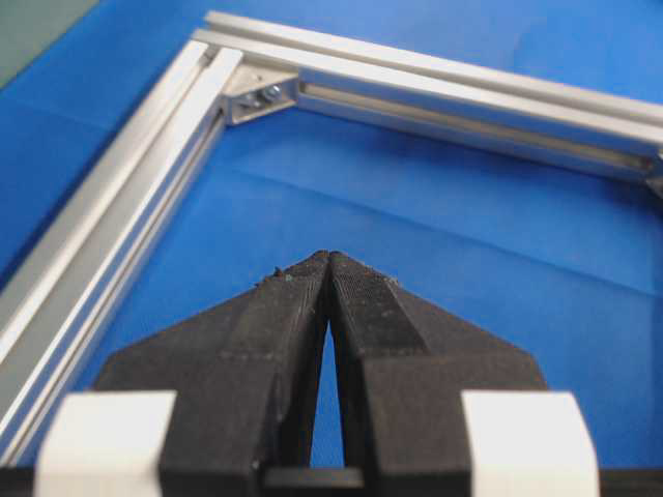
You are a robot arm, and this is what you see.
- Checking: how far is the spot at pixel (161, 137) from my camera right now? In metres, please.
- ~0.299 m
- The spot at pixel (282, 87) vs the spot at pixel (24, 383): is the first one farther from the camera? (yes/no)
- yes
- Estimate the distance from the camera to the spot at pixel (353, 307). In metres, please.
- ~0.102 m
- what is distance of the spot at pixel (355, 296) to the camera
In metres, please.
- ~0.109 m
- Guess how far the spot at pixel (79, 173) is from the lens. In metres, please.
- ~0.311 m
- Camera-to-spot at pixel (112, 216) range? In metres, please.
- ~0.268 m
